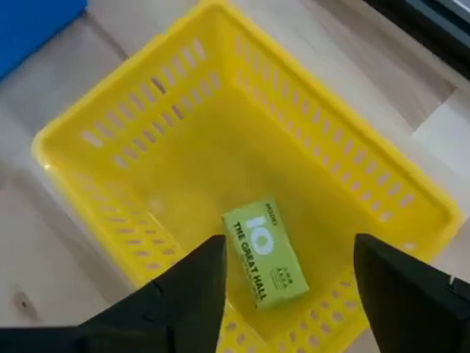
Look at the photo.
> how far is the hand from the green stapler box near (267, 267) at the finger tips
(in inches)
2.7 inches, roughly.
